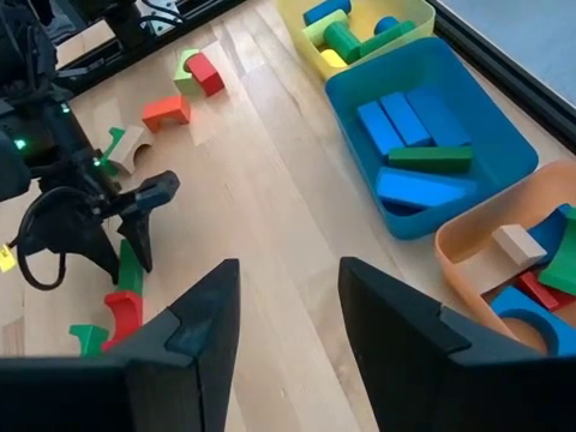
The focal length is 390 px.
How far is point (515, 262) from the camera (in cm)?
29.4
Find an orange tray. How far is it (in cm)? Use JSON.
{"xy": [565, 181], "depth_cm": 30.1}
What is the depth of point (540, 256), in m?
0.283
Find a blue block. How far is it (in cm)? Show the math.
Pixel: (442, 125)
Opposite edges: (425, 127), (450, 110)
Size in pixels = √((450 − 425)² + (127 − 110)²) = 30 px
Real size ≈ 3.1 cm
Depth = focal length × real size / size in pixels = 390 × 3.1 / 30 = 40.3 cm
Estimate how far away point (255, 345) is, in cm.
37.5
